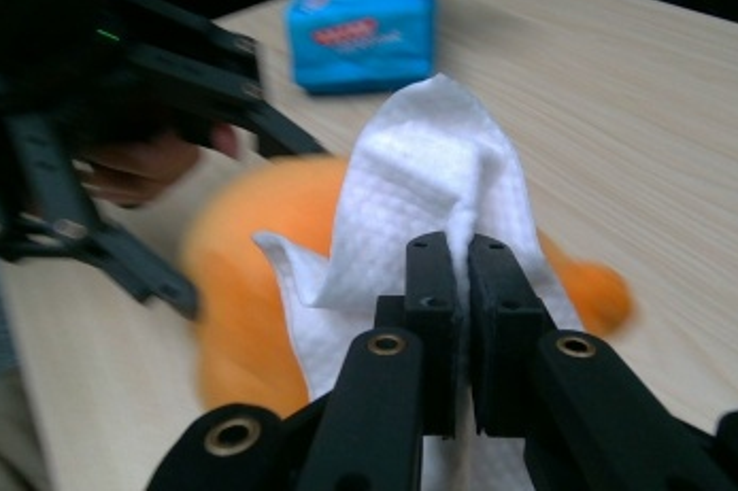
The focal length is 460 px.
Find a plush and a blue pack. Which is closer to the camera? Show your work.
Plush: at (281, 198), depth: about 14.0 cm
Blue pack: at (360, 22), depth: about 34.3 cm
Comparison: 14.0 < 34.3
Answer: plush
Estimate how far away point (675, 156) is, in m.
0.308
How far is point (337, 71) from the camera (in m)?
0.361
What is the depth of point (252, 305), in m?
0.124
